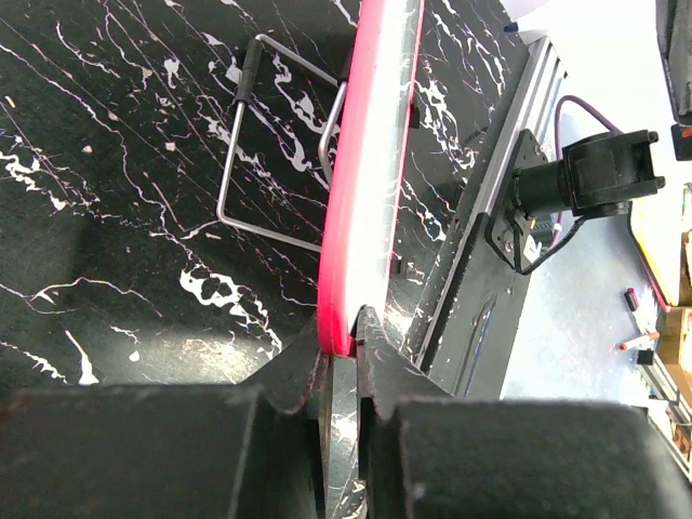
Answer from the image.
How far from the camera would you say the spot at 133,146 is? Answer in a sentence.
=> From the viewpoint of this photo, the spot at 133,146 is 26.3 cm away.
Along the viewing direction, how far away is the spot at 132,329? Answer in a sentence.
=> The distance between the lens and the spot at 132,329 is 25.2 cm.
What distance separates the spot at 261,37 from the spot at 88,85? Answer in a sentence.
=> Between the spot at 261,37 and the spot at 88,85, the distance is 13.9 cm.
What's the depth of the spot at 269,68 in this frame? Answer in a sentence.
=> The camera's distance to the spot at 269,68 comes out to 33.3 cm.
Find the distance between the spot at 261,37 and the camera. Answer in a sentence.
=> The estimated depth of the spot at 261,37 from the camera is 33.0 cm.
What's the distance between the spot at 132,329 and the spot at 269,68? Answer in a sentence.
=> A straight line from the spot at 132,329 to the spot at 269,68 would be 22.1 cm long.
